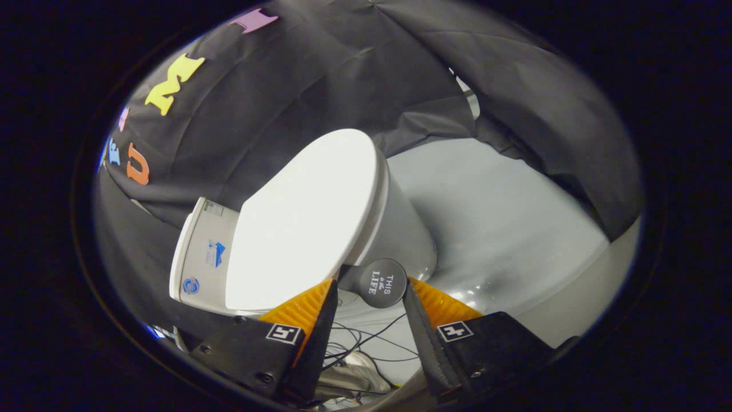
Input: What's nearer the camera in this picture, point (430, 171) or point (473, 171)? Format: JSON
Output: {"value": "point (473, 171)"}
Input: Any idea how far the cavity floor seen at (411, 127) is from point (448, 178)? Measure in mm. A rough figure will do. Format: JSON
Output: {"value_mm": null}
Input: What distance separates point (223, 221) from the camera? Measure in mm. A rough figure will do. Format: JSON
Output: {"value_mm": 449}
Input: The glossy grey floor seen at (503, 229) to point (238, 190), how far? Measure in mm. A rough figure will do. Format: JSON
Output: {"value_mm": 1343}
